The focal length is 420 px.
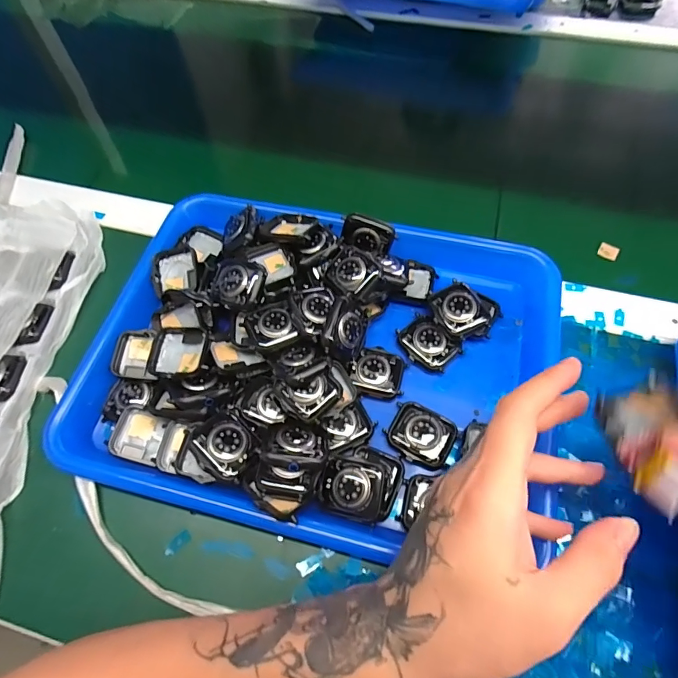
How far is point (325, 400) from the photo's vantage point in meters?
0.282

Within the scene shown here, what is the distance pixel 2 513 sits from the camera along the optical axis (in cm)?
28.3

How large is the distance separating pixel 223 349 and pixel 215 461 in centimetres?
8.9

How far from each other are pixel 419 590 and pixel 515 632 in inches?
1.52

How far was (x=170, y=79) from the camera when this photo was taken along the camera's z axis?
6.270 feet

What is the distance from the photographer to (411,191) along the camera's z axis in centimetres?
199.7

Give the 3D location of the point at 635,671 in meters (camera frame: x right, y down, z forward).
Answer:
(0.168, 0.188, 0.238)

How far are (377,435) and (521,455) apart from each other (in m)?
0.128

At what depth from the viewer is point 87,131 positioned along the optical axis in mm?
916

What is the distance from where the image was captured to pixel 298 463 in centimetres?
25.7

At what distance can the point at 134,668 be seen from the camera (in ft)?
0.651

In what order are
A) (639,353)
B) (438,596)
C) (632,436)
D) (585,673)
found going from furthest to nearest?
(639,353) > (585,673) > (632,436) > (438,596)

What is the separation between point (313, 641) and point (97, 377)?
235 millimetres

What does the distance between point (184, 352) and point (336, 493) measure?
15.1 cm

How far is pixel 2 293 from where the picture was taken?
35.4cm

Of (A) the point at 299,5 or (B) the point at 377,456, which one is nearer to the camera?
(B) the point at 377,456

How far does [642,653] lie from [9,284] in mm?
521

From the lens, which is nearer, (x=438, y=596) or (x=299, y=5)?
(x=438, y=596)

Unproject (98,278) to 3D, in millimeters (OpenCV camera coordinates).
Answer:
(-213, -54, 372)

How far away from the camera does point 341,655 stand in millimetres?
178

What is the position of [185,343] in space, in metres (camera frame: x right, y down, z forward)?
(-0.114, 0.004, 0.313)

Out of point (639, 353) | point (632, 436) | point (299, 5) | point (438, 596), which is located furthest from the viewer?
point (299, 5)

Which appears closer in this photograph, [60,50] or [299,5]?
[299,5]
